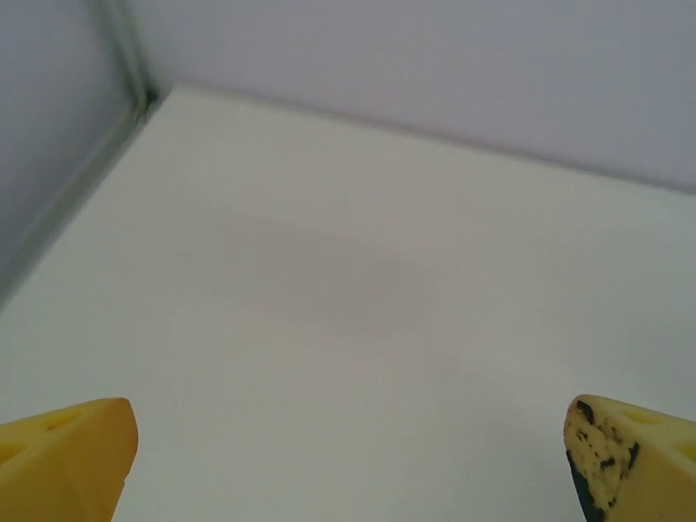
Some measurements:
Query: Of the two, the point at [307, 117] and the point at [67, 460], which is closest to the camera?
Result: point at [67, 460]
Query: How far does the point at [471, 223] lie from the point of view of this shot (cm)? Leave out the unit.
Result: 45.3
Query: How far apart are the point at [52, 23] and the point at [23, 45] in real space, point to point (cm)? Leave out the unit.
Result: 4.0
